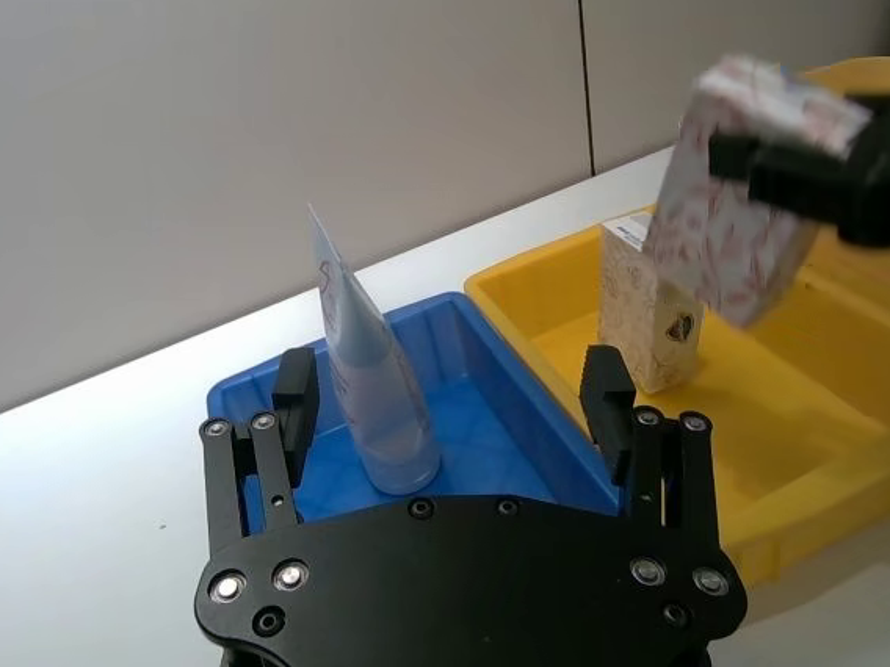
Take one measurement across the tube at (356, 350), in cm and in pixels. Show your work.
Real span ≈ 3.5 cm
Edges: (331, 360), (394, 337)
Span in pixels = √((394 - 331)² + (360 - 337)²) = 67 px
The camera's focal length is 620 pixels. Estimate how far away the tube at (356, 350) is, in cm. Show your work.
Depth = focal length · real span / span in pixels = 620 · 3.5 / 67 = 32.4 cm
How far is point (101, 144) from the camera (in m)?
0.45
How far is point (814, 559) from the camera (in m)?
0.30
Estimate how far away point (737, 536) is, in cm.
24.1
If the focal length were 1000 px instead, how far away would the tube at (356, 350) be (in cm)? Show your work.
Depth = focal length · real span / span in pixels = 1000 · 3.5 / 67 = 52.2 cm
